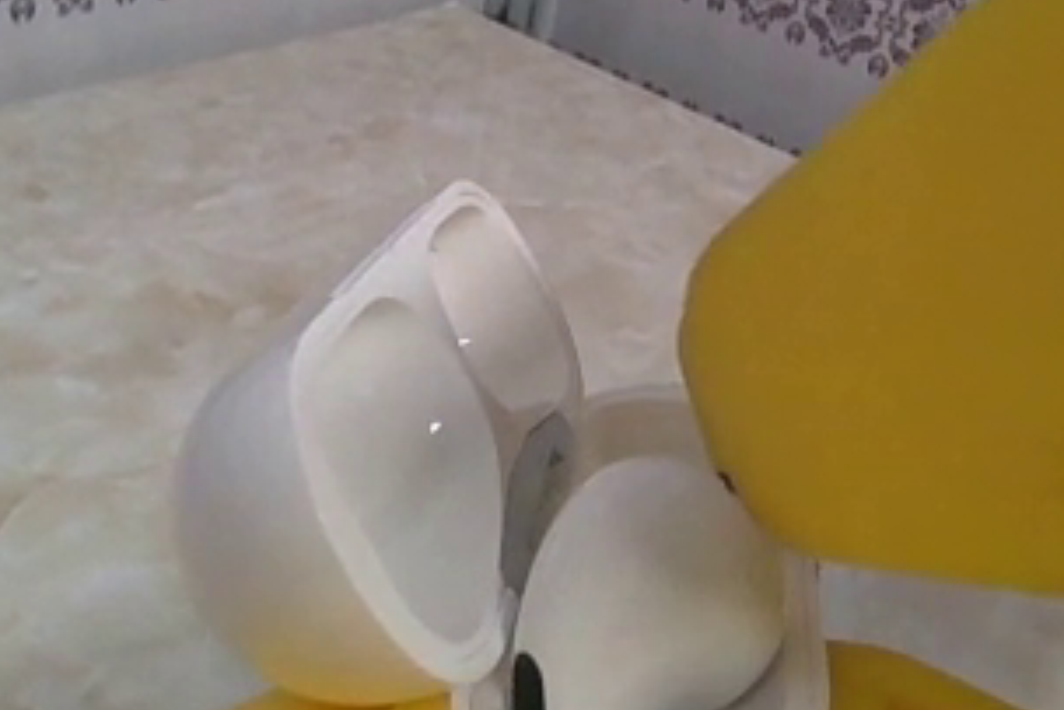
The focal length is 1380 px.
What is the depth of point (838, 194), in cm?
5.9
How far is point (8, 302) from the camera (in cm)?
52.5
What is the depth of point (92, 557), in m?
0.417
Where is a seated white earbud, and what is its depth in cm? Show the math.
Position in the image: (649, 624)
Opposite edges: (519, 610), (782, 610)
Size in the image = 782 - 519 = 263 px
Real size ≈ 1.5 cm
Depth = focal length · real size / size in the image = 1380 · 1.5 / 263 = 7.9 cm
